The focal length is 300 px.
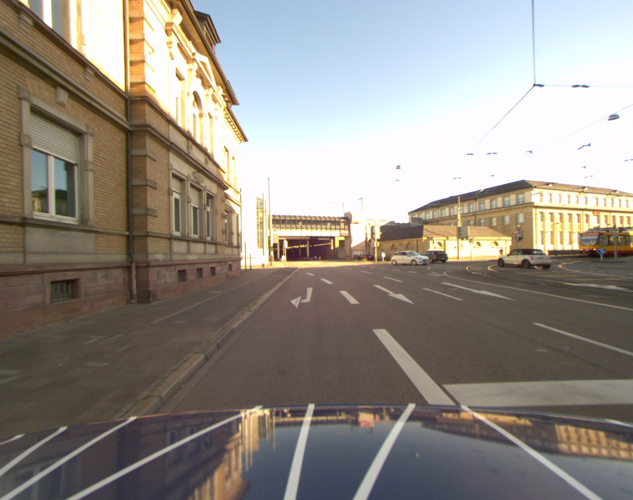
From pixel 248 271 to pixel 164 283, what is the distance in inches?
648

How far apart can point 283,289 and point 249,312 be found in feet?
19.0

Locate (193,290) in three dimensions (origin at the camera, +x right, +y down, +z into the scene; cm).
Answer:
(-476, 157, 1134)

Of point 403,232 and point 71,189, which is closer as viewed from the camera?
point 71,189

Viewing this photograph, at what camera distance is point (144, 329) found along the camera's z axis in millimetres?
6237

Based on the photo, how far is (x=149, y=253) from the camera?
8.69 meters

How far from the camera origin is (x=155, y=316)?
750 cm

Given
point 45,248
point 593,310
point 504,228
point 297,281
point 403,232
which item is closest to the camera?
point 45,248

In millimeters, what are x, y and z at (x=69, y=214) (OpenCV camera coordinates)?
(-5713, -812, 6794)

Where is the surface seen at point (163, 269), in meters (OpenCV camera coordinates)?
(-4.83, 0.62, 9.26)

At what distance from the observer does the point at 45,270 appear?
5.77 m

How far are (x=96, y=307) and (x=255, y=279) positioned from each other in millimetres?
10884

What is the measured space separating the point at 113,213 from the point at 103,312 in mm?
2609

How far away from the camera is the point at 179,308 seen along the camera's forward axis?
861cm

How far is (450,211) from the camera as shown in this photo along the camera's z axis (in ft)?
251

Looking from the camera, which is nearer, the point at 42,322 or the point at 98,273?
the point at 42,322

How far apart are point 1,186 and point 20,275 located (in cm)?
156

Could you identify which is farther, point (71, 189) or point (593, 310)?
point (593, 310)

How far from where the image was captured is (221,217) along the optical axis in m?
15.5

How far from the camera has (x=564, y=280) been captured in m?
13.9

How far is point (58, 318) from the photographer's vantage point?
5.97 metres

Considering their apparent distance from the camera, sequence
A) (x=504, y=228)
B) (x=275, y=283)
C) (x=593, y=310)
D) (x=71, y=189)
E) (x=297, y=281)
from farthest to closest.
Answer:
(x=504, y=228) > (x=297, y=281) > (x=275, y=283) > (x=593, y=310) > (x=71, y=189)

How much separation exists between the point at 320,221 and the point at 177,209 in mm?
60812
